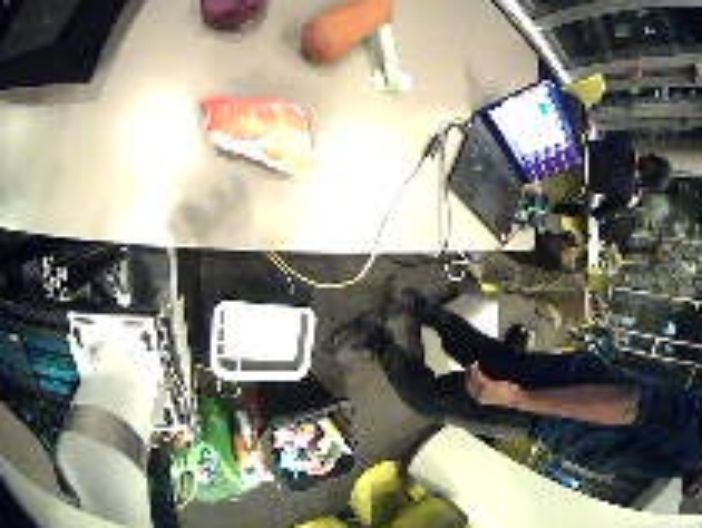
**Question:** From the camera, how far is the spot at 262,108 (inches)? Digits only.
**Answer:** 11.1

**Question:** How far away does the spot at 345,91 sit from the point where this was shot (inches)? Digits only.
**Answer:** 15.4

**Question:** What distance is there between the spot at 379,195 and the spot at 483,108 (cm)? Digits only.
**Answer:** 40.9

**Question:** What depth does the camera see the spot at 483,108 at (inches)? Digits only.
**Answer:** 20.9

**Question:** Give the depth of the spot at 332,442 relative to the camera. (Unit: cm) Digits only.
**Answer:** 112.9

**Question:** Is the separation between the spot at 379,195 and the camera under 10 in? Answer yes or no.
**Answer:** no

